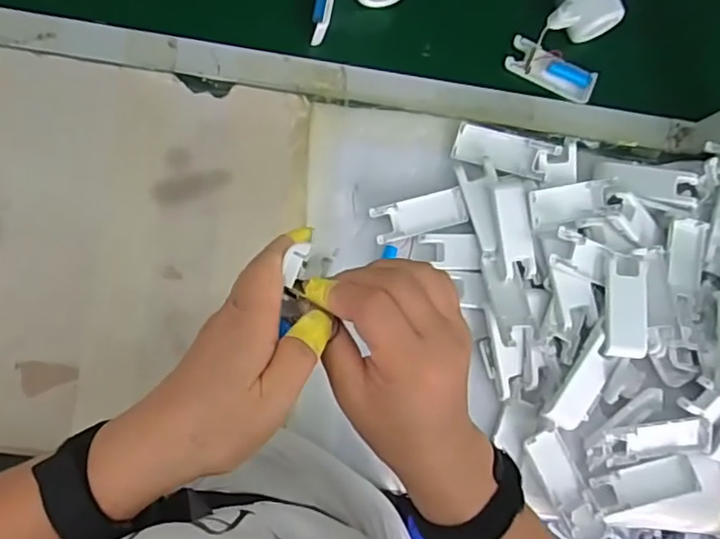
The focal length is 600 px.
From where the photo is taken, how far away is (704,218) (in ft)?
2.270

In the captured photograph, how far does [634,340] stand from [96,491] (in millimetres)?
522

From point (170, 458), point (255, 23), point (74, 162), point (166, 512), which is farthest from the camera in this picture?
point (255, 23)

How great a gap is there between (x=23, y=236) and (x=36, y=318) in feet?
0.275

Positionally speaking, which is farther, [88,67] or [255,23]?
[255,23]

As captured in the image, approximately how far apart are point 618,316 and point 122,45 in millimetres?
570

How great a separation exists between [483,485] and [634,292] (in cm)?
36.7

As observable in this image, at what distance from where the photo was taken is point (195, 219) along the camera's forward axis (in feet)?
1.974

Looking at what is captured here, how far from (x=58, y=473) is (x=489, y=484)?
22.5cm

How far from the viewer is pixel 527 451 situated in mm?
626

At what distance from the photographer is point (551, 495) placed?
62.7 centimetres

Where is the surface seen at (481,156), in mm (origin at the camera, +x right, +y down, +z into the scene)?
(123, -119, 655)

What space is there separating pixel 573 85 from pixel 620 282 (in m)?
0.233

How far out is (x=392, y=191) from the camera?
25.68 inches

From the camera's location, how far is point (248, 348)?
0.944ft

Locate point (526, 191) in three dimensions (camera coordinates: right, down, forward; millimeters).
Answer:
(167, -80, 650)

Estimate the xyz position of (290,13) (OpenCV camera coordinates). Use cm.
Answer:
(-8.0, -28.5, 66.3)

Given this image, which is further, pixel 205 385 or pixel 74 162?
pixel 74 162

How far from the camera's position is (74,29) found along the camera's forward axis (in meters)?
0.591

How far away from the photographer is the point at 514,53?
709 mm

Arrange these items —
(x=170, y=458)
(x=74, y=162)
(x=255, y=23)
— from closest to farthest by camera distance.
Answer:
(x=170, y=458) → (x=74, y=162) → (x=255, y=23)

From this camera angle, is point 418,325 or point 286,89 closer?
point 418,325

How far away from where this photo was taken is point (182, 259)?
594 millimetres
